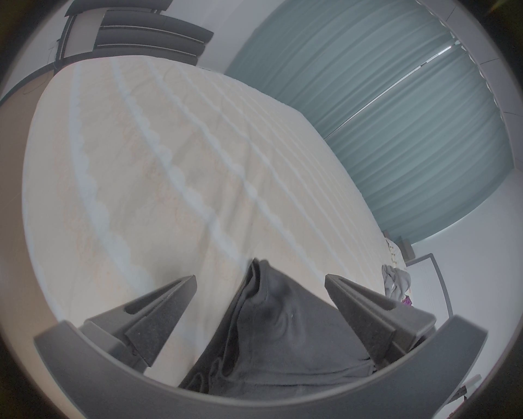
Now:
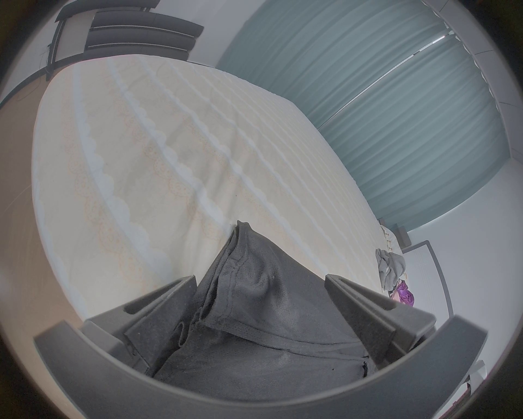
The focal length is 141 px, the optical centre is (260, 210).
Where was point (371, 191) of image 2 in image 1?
[377, 203]
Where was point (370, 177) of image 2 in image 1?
[376, 190]
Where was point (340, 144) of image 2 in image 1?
[346, 155]
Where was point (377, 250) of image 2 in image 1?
[384, 266]
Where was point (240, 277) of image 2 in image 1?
[259, 321]
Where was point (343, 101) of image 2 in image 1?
[350, 112]
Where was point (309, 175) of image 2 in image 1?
[321, 193]
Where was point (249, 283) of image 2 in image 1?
[268, 327]
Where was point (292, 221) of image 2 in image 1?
[308, 248]
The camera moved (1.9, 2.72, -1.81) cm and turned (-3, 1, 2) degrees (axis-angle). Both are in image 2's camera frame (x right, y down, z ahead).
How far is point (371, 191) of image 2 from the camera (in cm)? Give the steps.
In image 1: (377, 203)
Lens distortion: too large to triangulate
Depth ≈ 138.7 cm
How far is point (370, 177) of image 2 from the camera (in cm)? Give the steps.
In image 1: (376, 190)
Lens distortion: too large to triangulate
Depth ≈ 132.5 cm
